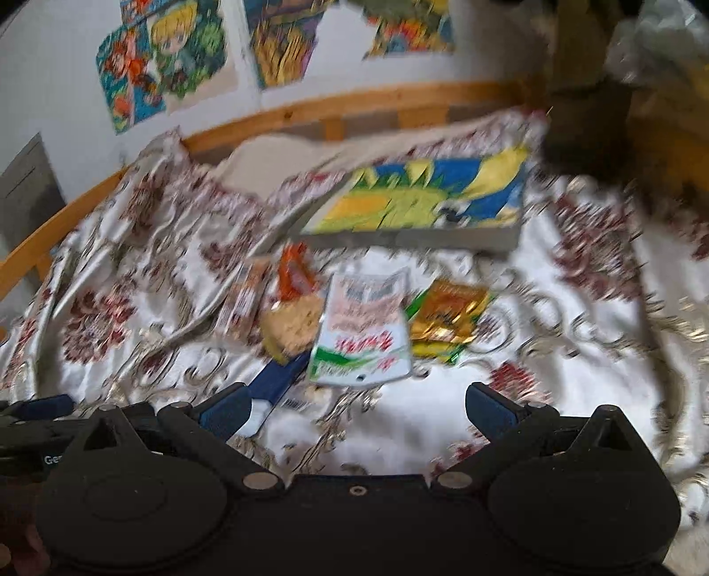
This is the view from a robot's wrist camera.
- Which is more close to camera, the spot at (500,457) or the spot at (214,235)?
- The spot at (500,457)
- Which is more close to camera, the spot at (380,467) or the spot at (153,441)?
- The spot at (153,441)
- Which is more close to camera, the spot at (448,132) or the spot at (568,439)?
- The spot at (568,439)
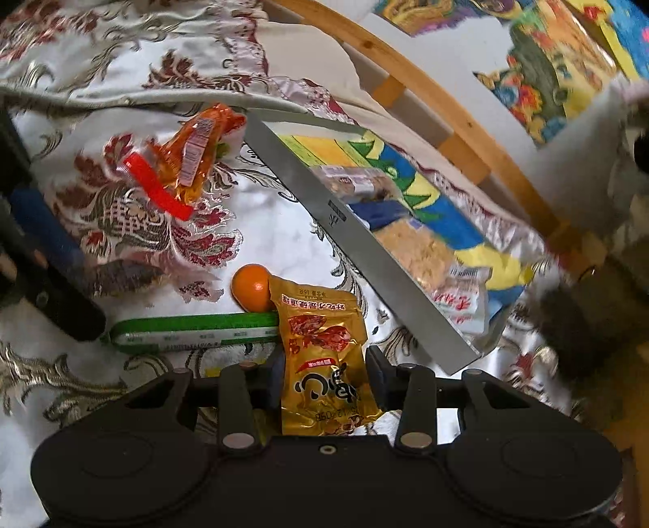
- Which is more close to camera, the spot at (573,176) or the spot at (364,239)?
- The spot at (364,239)
- Which is more close to camera, the spot at (445,473) or the spot at (167,273)?
- The spot at (445,473)
- Which is more close to camera, the spot at (477,362) or the spot at (90,133)?
- The spot at (90,133)
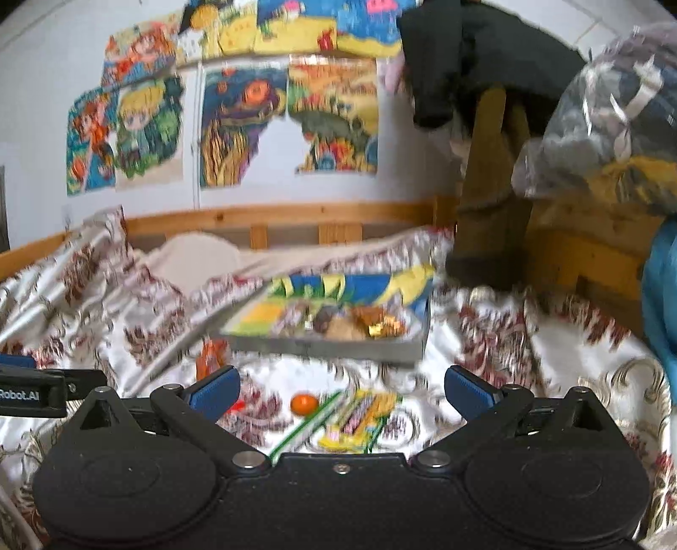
- Which is more close to camera, the spot at (78,239) or the spot at (111,164)?
- The spot at (78,239)
- Which is more close to camera, the spot at (231,341) or the spot at (576,444)?
- The spot at (576,444)
- Which is more close to camera, the spot at (150,359) or the spot at (606,218)?
- The spot at (606,218)
